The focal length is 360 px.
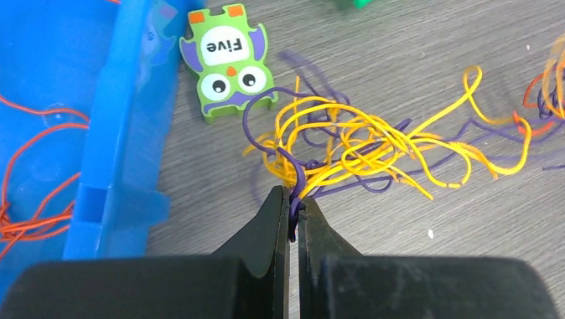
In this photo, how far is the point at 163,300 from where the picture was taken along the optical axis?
3.3 cm

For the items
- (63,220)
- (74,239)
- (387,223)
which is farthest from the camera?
(387,223)

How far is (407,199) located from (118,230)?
0.612 feet

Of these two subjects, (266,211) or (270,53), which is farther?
(270,53)

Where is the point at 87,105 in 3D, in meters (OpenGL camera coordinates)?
(-0.121, 0.034, -0.231)

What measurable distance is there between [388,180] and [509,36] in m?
0.159

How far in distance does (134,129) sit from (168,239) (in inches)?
3.71

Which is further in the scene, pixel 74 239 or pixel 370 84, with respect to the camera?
pixel 370 84

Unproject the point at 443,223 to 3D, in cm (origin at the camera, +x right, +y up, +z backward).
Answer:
(11.5, -4.6, -25.0)

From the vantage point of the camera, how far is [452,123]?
26.2 cm

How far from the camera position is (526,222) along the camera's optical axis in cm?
25.8

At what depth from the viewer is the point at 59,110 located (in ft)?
0.747

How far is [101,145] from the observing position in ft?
0.404

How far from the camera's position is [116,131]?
12.4 cm

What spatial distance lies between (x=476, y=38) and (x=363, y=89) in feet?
0.347

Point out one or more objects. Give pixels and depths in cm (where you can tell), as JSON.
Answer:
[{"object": "owl tile", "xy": [225, 63], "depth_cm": 22.8}, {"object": "cables", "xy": [367, 138]}, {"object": "blue bin", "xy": [127, 126], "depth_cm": 12.9}]

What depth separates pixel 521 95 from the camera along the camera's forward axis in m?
0.273

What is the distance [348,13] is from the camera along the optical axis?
0.264 meters
